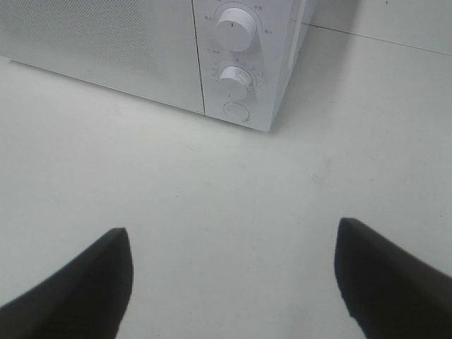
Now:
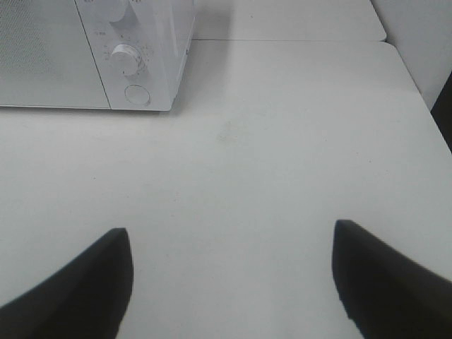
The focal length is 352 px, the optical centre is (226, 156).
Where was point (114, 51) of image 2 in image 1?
[224, 74]
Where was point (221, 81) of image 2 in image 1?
[331, 96]
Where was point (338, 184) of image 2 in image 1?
hidden
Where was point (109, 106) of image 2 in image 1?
[204, 112]
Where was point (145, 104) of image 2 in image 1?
[242, 121]
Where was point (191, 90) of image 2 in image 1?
[293, 102]
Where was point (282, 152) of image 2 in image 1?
[383, 216]
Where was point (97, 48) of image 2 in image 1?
[206, 63]
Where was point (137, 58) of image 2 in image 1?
[248, 86]
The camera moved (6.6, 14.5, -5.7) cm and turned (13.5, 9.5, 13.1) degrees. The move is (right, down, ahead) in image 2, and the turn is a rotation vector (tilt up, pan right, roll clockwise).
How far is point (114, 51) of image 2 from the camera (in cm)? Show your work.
Same point in image 1: (224, 74)
Lens distortion: small
Corrected for the turn = (224, 74) rotated by (-13.5, -9.5, -13.1) degrees = (157, 166)
Shift in y = 166 − 51 = 115 px
Pixels from centre = 166 − 156 = 10 px
Depth = (focal length × move down − pixels from centre × move ahead) / shift = (352 × 14.5 − 10 × (-5.7)) / 115 = (5104 − (-57)) / 115 = 5161 / 115 = 44.9 cm
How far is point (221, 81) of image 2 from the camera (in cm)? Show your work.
Same point in image 1: (331, 96)
Lens distortion: small
Corrected for the turn = (331, 96) rotated by (-13.5, -9.5, -13.1) degrees = (263, 165)
Shift in y = 165 − 81 = 84 px
Pixels from centre = 165 − 156 = 9 px
Depth = (focal length × move down − pixels from centre × move ahead) / shift = (352 × 14.5 − 9 × (-5.7)) / 84 = (5104 − (-51.3)) / 84 = 5155.3 / 84 = 61.4 cm
